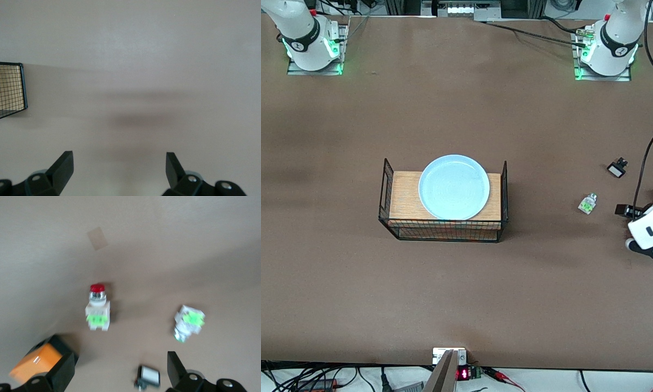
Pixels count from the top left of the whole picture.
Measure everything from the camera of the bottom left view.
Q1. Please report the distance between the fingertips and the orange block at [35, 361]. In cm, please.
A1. 18.6cm away.

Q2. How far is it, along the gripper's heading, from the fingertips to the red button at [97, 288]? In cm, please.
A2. The red button at [97, 288] is 9.9cm ahead.

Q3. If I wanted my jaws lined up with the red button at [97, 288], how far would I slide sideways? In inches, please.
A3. It comes to 1.8in to the left.

